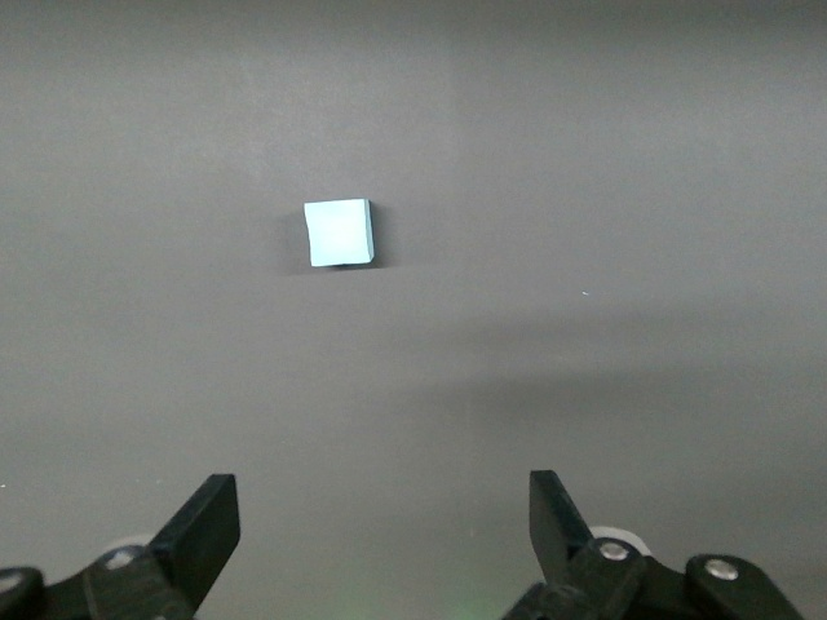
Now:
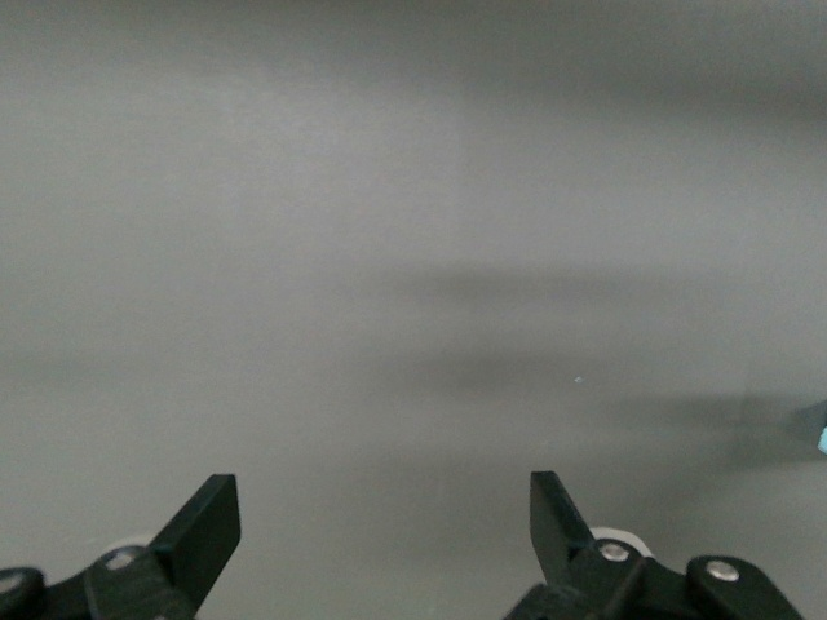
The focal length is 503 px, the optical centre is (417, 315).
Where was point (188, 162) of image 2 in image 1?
[216, 125]
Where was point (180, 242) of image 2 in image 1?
[214, 197]
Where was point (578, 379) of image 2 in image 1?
[582, 293]
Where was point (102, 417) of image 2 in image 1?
[157, 363]
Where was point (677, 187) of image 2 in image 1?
[653, 102]
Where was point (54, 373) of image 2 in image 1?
[115, 326]
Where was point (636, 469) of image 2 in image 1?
[649, 378]
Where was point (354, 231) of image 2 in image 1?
[364, 172]
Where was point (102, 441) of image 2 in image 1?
[158, 385]
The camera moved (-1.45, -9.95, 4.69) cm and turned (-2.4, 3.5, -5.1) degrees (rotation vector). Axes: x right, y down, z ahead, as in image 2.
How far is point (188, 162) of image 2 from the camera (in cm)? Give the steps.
In image 1: (216, 125)
Lens distortion: small
Corrected for the turn = (216, 125) rotated by (2.4, -3.5, 5.1) degrees = (195, 76)
Shift in y = 76 - 162 = -86 px
Pixels from centre = 76 - 315 = -239 px
Depth = (focal length * move down - pixels from centre * move ahead) / shift = (503 * (-9.95) - (-239) * 4.69) / (-86) = (-5004.85 - (-1120.91)) / (-86) = -3883.94 / (-86) = 45.2 cm
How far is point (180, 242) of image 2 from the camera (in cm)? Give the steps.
In image 1: (214, 197)
Lens distortion: small
Corrected for the turn = (214, 197) rotated by (2.4, -3.5, 5.1) degrees = (188, 151)
Shift in y = 151 - 242 = -91 px
Pixels from centre = 151 - 315 = -164 px
Depth = (focal length * move down - pixels from centre * move ahead) / shift = (503 * (-9.95) - (-164) * 4.69) / (-91) = (-5004.85 - (-769.16)) / (-91) = -4235.69 / (-91) = 46.5 cm
